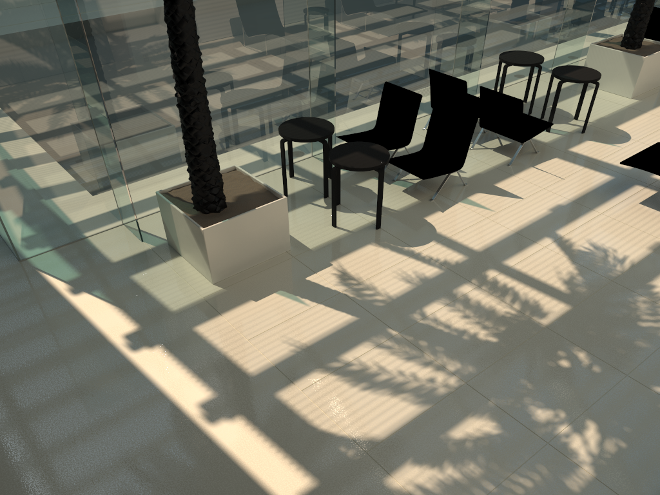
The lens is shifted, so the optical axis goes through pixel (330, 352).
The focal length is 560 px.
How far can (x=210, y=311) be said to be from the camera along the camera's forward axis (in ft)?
18.0

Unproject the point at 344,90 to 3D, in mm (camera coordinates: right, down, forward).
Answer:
(199, -3592, 7719)

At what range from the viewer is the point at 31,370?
494cm

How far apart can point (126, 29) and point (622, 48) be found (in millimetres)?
8234

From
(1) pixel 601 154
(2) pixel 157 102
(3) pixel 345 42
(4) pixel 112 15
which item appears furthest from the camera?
(1) pixel 601 154

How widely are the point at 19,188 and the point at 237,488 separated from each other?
4.04m

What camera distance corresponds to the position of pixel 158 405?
182 inches

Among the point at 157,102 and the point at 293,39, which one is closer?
the point at 157,102

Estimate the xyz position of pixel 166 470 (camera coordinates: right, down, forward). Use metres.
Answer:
(-1.21, 0.88, 4.16)

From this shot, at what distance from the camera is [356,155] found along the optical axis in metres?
6.25

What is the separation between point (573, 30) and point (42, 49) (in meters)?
8.87

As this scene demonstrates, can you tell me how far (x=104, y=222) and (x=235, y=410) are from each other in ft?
11.0

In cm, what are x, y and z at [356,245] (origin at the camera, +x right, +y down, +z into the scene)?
(29, -119, 632)

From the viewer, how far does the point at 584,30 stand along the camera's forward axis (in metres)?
9.77

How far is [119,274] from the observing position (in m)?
5.96

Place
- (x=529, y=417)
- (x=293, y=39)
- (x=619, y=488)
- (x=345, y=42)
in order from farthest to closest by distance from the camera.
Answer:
1. (x=345, y=42)
2. (x=293, y=39)
3. (x=529, y=417)
4. (x=619, y=488)

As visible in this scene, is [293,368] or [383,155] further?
[383,155]

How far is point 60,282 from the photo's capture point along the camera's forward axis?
5.87 meters

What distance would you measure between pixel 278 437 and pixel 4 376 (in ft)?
8.27

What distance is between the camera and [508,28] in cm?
916

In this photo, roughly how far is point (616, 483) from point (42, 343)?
16.3 feet

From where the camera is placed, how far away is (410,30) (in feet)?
25.9
